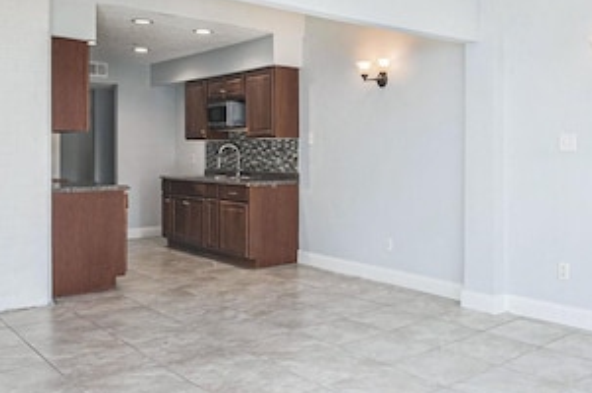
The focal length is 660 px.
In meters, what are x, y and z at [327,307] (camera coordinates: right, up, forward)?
(0.26, -0.85, 5.19)

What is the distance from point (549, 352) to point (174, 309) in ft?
9.21

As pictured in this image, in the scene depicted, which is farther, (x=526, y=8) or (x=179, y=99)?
(x=179, y=99)

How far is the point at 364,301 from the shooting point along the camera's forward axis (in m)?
5.32

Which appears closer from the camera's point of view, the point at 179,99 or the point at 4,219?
the point at 4,219

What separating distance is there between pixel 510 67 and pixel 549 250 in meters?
1.37

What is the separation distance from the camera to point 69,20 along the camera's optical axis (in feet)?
18.7

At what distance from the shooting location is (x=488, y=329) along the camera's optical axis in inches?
175

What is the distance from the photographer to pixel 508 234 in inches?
190

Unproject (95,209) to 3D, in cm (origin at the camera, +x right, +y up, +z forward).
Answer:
(-163, -9, 589)

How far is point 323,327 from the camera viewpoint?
4646mm

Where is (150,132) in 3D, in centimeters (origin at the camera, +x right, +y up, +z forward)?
(-193, 90, 948)

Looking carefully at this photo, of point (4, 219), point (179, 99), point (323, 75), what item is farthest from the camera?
point (179, 99)

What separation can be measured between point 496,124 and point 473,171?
413 mm

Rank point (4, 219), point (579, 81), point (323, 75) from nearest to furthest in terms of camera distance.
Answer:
point (579, 81) < point (4, 219) < point (323, 75)

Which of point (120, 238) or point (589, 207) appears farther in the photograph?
point (120, 238)

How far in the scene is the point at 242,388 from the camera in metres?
3.57

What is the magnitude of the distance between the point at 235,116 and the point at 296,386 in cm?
446

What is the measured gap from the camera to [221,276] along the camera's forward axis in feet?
21.6

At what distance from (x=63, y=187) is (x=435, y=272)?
322 centimetres

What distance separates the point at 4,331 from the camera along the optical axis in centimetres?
485

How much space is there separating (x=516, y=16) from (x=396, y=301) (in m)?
2.40

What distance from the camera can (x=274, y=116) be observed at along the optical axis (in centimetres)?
701
